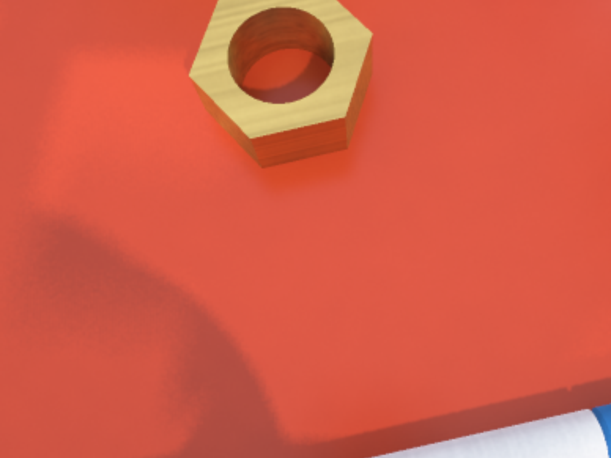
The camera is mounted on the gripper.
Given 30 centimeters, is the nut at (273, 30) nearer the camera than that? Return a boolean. True
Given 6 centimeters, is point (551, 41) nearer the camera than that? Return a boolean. False
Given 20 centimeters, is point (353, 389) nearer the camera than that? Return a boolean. True
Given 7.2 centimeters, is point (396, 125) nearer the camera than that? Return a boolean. False
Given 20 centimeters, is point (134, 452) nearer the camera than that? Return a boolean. True
